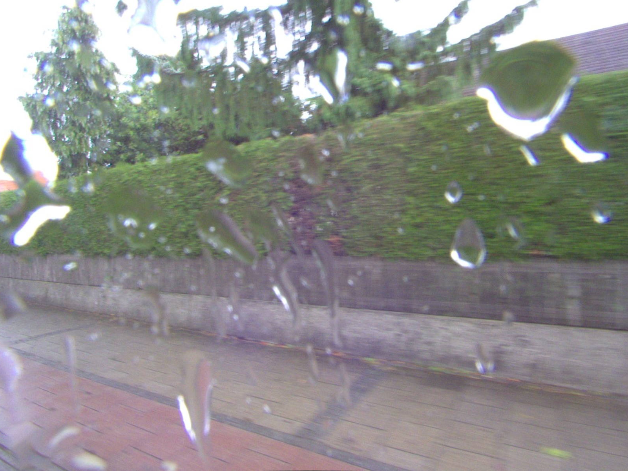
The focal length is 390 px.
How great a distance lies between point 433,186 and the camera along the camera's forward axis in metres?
3.91

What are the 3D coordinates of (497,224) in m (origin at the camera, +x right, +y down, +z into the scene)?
(1.71, -0.10, 3.61)

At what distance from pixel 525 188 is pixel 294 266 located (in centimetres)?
262

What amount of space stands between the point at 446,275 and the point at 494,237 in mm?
566

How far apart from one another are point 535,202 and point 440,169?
34.9 inches

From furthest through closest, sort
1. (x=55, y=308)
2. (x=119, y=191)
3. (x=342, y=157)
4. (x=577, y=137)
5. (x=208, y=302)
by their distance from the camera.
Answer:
(x=55, y=308) > (x=119, y=191) > (x=208, y=302) > (x=342, y=157) > (x=577, y=137)

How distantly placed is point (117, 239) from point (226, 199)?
267 centimetres

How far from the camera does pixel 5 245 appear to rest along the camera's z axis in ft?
30.5

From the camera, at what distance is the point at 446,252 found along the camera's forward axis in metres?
3.87

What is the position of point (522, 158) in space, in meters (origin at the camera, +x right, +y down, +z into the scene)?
(1.89, -0.67, 3.52)

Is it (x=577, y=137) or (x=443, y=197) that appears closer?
(x=577, y=137)

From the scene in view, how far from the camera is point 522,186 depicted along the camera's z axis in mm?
3522

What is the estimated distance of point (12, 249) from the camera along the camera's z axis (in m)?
9.15

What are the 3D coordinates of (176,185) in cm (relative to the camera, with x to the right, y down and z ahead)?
(-207, -73, 581)

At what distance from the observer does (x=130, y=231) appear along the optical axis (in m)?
6.40

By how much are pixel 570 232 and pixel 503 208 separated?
554 mm

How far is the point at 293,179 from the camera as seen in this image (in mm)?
4751

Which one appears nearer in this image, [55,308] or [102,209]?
[102,209]

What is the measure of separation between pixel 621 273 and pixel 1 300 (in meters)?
11.4

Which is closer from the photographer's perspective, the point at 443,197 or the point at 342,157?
the point at 443,197

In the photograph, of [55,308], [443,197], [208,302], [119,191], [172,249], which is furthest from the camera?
[55,308]

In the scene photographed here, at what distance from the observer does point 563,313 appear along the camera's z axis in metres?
3.38

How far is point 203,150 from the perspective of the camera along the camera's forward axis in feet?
18.3
